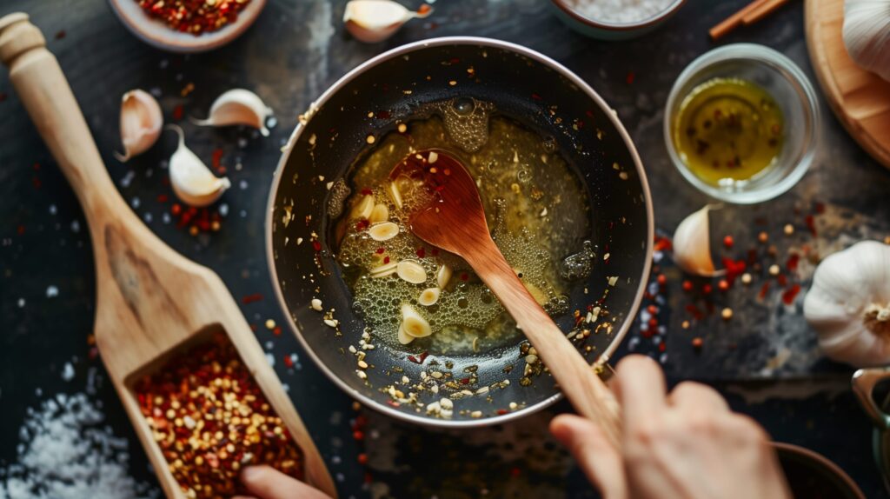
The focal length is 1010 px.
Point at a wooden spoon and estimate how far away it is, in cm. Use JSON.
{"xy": [473, 242], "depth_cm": 44.6}
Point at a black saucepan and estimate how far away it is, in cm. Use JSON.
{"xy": [381, 115], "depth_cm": 46.2}
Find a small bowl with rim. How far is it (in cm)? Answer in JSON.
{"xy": [783, 95], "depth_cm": 47.8}
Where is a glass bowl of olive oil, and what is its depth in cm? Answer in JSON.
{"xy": [742, 123], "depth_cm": 48.4}
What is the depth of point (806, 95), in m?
0.468
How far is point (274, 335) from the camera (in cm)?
48.4
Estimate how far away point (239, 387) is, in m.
0.471
